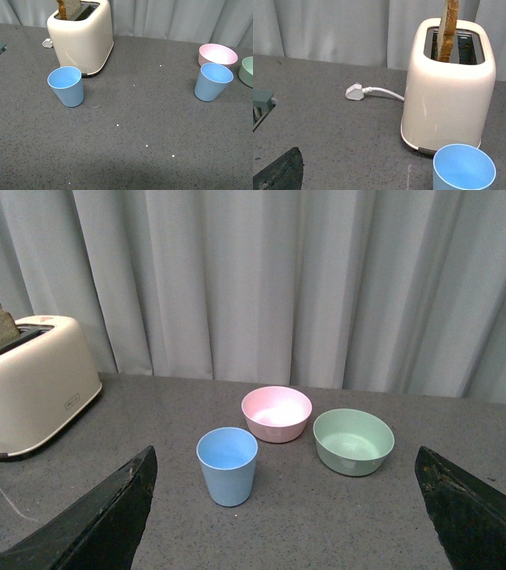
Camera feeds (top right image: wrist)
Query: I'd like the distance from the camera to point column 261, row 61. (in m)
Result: 0.792 metres
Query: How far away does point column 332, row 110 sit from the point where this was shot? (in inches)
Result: 23.8 inches
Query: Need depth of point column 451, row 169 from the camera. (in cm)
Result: 41.4 centimetres
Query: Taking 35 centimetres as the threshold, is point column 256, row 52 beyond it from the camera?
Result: Yes
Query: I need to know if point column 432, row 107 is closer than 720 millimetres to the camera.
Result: Yes
